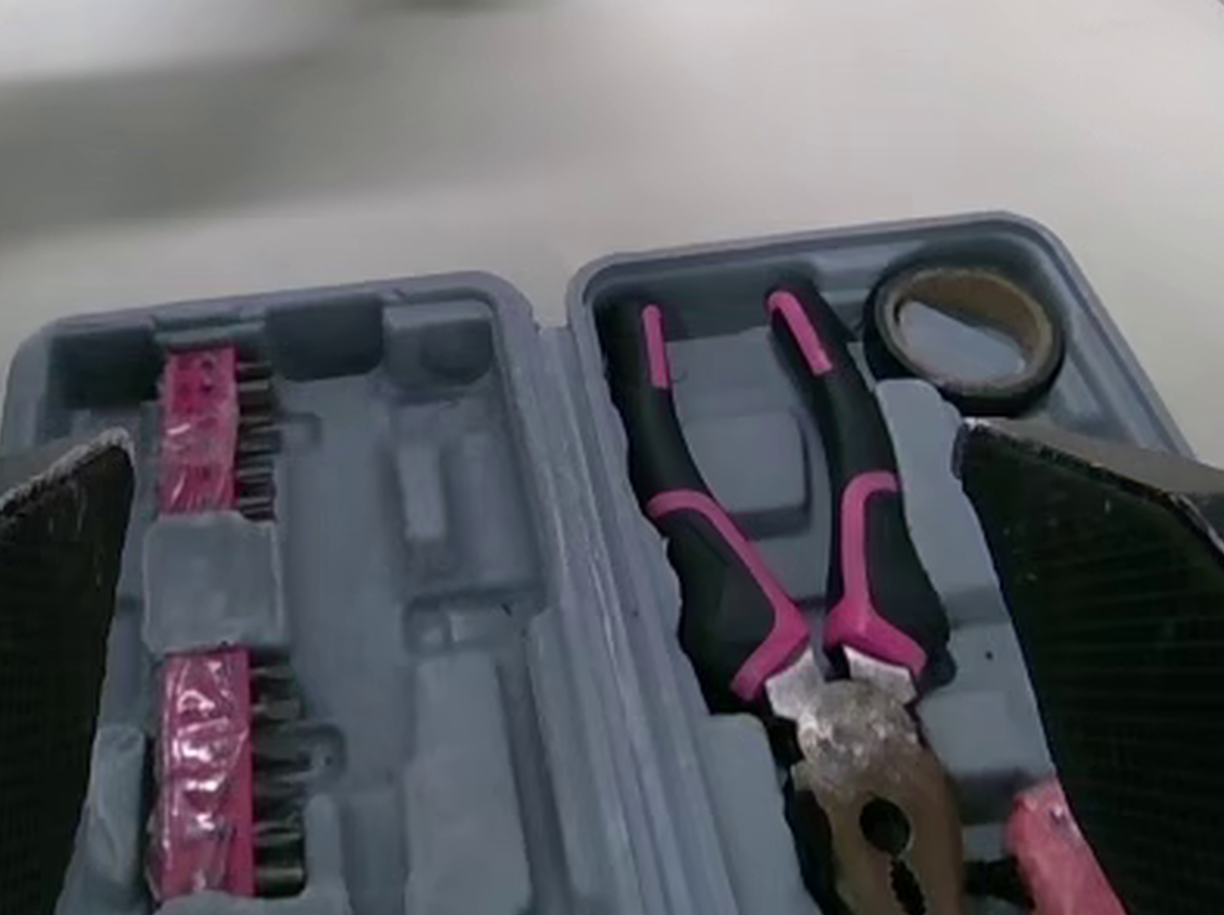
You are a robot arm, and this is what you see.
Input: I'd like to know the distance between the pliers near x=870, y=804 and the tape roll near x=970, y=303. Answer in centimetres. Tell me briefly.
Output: The 3D distance between the pliers near x=870, y=804 and the tape roll near x=970, y=303 comes to 13.0 cm.
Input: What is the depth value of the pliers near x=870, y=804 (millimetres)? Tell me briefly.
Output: Looking through the camera, the pliers near x=870, y=804 is about 209 mm away.
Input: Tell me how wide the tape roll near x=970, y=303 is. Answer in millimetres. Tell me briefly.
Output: In reality, the tape roll near x=970, y=303 is 44 mm wide.
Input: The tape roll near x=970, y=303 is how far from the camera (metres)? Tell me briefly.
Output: The tape roll near x=970, y=303 sits 0.288 m from the camera.
